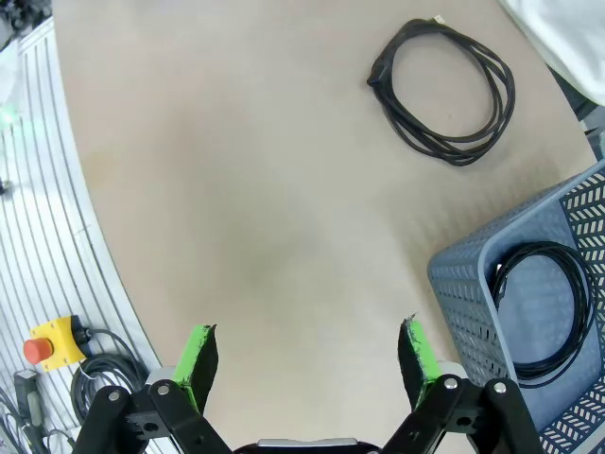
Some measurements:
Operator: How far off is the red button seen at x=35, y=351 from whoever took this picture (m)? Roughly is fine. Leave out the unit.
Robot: 0.36
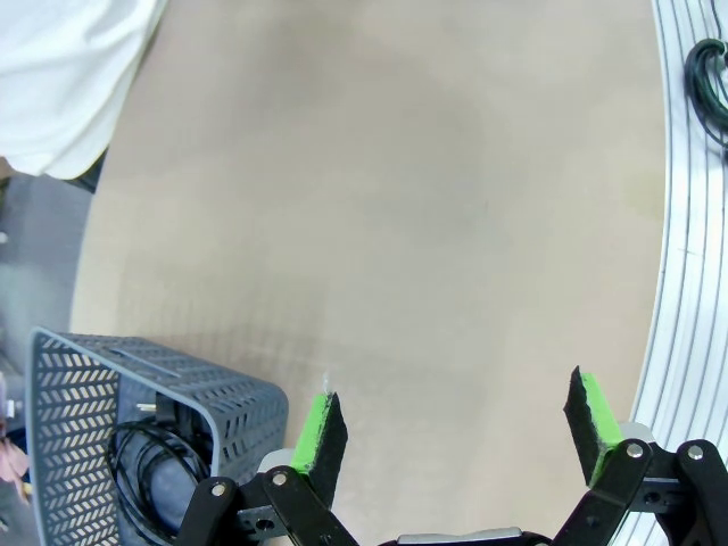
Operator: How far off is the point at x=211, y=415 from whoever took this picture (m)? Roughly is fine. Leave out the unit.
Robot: 0.22
